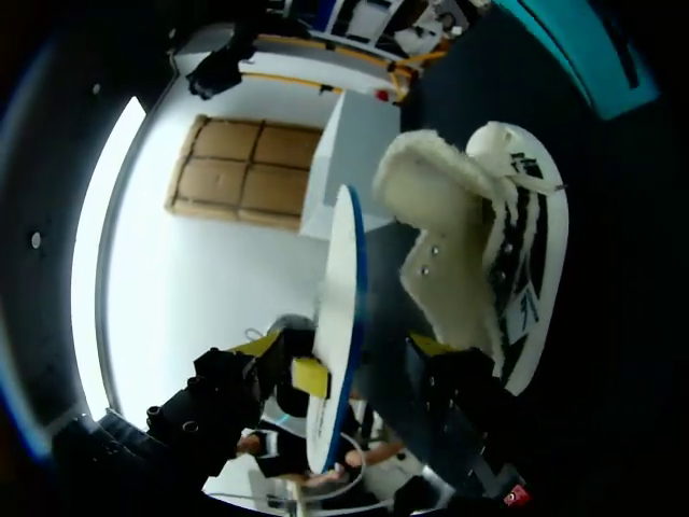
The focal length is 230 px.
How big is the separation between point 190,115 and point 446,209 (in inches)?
87.71

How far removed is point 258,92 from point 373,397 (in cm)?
223.9

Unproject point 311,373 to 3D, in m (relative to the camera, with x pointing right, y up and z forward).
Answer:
(-0.023, -0.080, 0.141)

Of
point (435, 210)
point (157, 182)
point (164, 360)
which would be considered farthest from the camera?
point (157, 182)

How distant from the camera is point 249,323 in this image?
1416 millimetres

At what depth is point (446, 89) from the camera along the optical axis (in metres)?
0.28

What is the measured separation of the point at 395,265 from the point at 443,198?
0.798ft

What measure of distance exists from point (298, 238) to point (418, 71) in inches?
77.37

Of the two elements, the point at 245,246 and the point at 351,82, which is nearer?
the point at 245,246

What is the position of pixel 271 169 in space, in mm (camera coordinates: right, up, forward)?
(-504, 589, 1436)

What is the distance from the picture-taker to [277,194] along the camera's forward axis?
4.701ft

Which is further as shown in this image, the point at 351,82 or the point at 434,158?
the point at 351,82

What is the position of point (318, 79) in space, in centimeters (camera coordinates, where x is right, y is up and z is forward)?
(-25.8, 167.1, 168.5)

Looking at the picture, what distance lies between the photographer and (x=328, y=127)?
56.9 cm

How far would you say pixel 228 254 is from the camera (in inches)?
55.98

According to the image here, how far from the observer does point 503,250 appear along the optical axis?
106mm

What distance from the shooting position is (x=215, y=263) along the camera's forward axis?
1391 millimetres

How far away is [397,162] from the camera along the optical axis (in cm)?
14.4

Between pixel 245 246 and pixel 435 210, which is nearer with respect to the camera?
pixel 435 210

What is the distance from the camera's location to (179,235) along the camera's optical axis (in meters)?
1.32

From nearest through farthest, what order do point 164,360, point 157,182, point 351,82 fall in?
point 164,360 → point 157,182 → point 351,82

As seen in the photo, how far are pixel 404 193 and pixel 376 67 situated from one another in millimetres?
2277

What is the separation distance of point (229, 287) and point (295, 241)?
556mm
